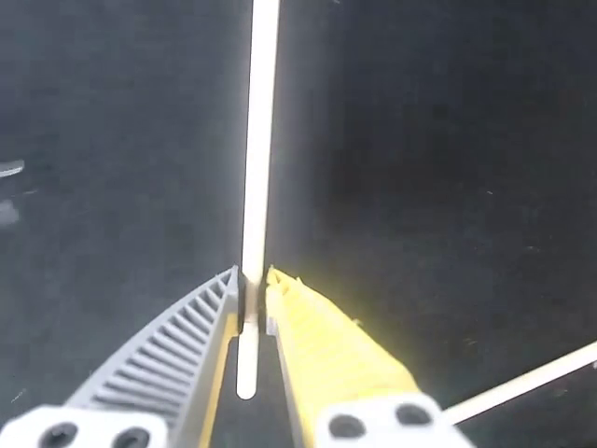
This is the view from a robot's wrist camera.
Input: how far is it the surface at [566, 241] to the surface at [499, 244]
Give it in centimetres.
Output: Around 2.4 cm.
Input: So is the surface at [114, 273] further from the camera than 10 cm, would you say? Answer yes or no.
Output: Yes.
Input: Would you say the surface at [566, 241] is behind the surface at [166, 381], depth-wise, from the camera's view? Answer yes or no.
Output: Yes.
Input: What distance is the surface at [430, 131] from the camera at in centimetres?
Output: Around 15.5 cm.
Input: Give the depth of the surface at [499, 244] relative to the camera. Give it in centimetres.
Output: Around 16.2 cm.
Input: Looking at this photo, what's the depth of the surface at [385, 213] in centimetres?
Output: Around 16.4 cm.
Input: Could you estimate how far the surface at [565, 33] is from the camera in centimetres?
Output: Around 14.3 cm.
